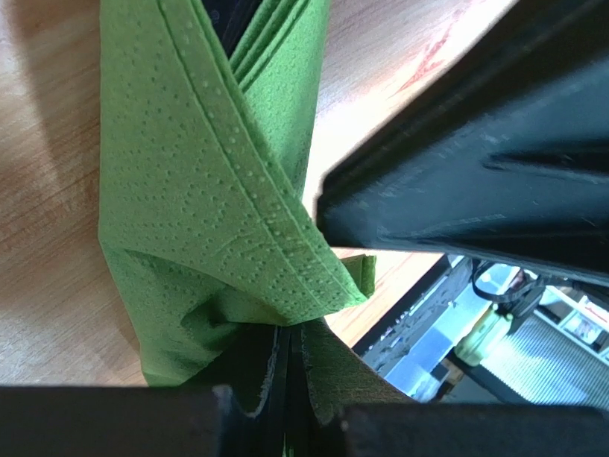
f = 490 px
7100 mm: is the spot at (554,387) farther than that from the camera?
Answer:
no
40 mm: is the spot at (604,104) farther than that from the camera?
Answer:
yes
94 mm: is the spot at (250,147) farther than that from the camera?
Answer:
no
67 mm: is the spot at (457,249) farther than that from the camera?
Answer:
yes
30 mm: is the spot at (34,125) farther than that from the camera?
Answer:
yes
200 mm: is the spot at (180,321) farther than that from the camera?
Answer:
no
